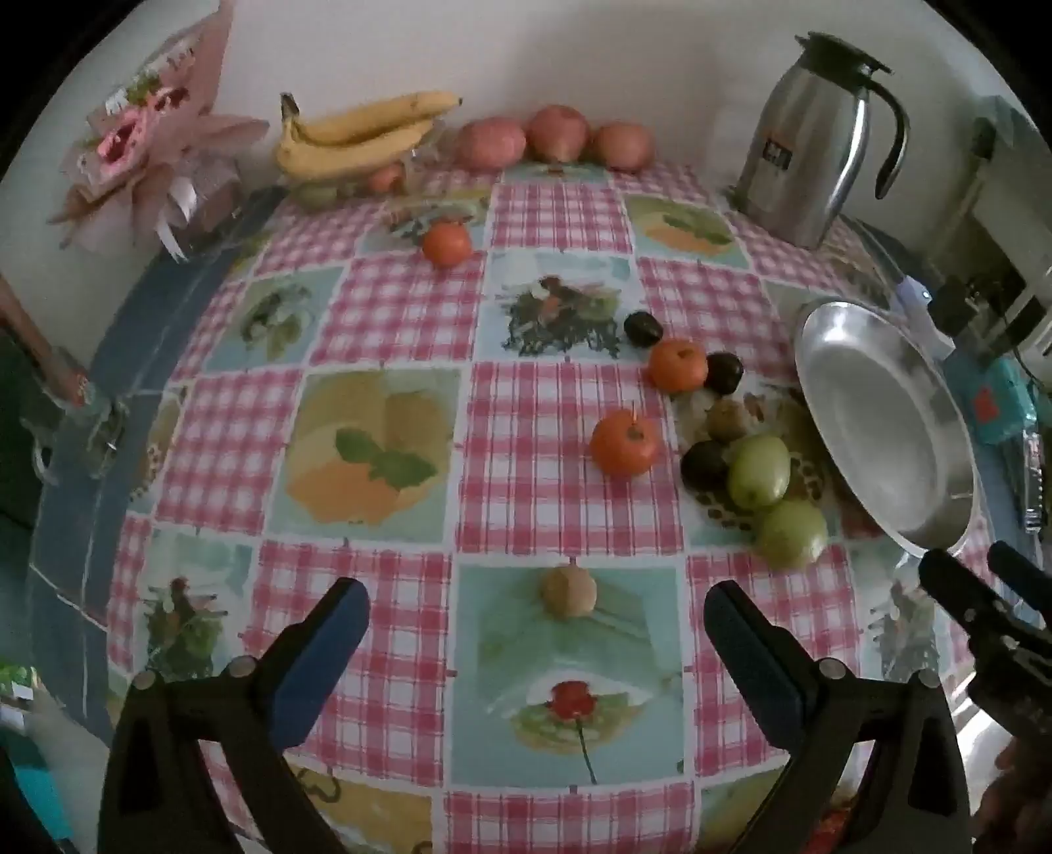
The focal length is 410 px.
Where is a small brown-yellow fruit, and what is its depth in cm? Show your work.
Pixel: (567, 588)
Edge pixels: (541, 595), (596, 587)
Size in the image = sqrt((596 - 541)**2 + (595 - 587)**2) = 56 px
Actual size ~ 2.6 cm
Distance from the camera = focal length * actual size / size in the image = 410 * 2.6 / 56 = 19.0 cm
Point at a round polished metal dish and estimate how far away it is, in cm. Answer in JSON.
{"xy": [871, 443], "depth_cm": 23.3}
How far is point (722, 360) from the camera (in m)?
0.229
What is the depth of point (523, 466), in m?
0.221
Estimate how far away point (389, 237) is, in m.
0.310
